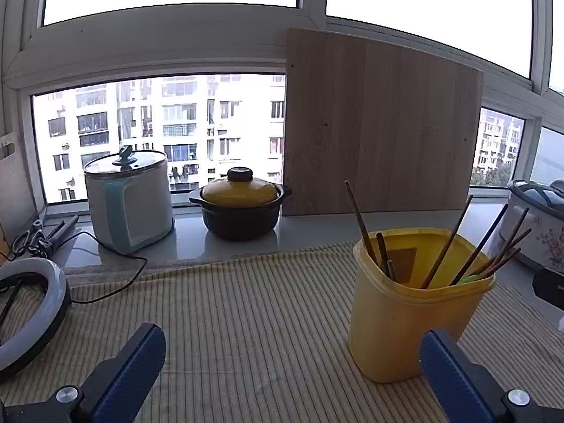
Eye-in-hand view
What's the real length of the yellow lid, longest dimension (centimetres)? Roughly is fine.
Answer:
14
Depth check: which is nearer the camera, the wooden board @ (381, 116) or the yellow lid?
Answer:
yellow lid
